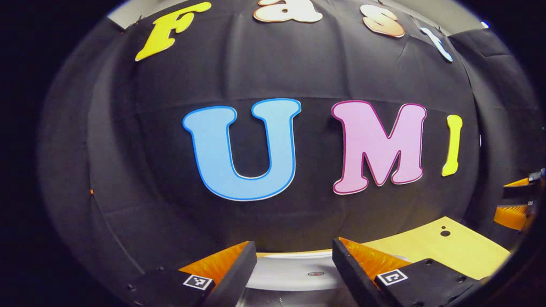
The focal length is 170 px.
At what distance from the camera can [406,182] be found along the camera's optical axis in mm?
460

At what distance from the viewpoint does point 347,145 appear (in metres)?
0.43

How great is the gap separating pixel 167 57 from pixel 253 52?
0.946 ft

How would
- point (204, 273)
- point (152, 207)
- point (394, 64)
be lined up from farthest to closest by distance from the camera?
point (152, 207) > point (394, 64) > point (204, 273)

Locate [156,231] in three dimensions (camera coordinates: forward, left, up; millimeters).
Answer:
(487, 475, -336)

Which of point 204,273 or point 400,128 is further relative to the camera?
point 400,128

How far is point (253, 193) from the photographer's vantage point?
0.46 m

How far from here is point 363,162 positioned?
1.461 ft

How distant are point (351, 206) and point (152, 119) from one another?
0.71 meters

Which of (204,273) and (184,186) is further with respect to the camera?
(184,186)

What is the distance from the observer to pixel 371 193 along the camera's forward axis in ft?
1.55

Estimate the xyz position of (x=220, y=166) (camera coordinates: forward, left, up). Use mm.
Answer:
(446, 144, -38)

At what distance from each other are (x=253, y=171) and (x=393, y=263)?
412mm

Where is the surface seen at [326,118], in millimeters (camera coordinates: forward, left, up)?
(429, -142, 108)

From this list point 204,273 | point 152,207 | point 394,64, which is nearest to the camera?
point 204,273

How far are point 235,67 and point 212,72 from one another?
6.6 cm

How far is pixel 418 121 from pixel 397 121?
99 millimetres

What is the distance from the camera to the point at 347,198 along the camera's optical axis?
476 mm

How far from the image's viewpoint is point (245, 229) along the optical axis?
507 millimetres

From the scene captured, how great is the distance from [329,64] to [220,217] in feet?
2.04

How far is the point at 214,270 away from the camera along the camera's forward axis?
0.08m

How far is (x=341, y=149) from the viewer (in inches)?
17.53
